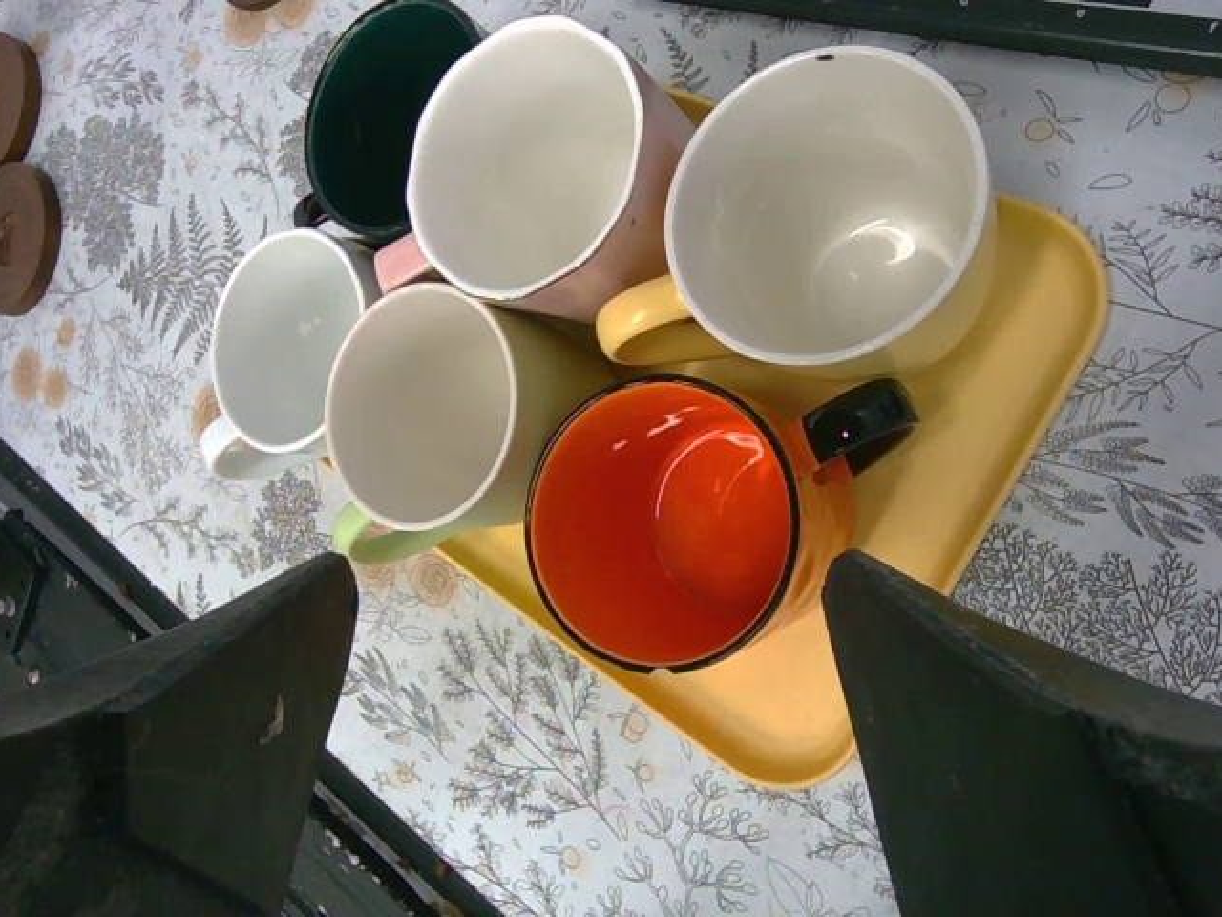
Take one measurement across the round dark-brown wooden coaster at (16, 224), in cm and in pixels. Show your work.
Actual size ~ 10.7 cm
Edges: (1, 314), (26, 165)
Apparent size = sqrt((26 - 1)**2 + (314 - 165)**2) = 151 px
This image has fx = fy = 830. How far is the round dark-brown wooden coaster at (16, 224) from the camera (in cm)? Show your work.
Depth = focal length * actual size / apparent size = 830 * 10.7 / 151 = 58.8 cm
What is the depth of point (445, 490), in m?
0.276
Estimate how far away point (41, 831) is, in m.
0.066
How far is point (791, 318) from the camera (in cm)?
29.0
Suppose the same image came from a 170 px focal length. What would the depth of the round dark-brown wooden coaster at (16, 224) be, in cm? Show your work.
Depth = focal length * actual size / apparent size = 170 * 10.7 / 151 = 12.0 cm
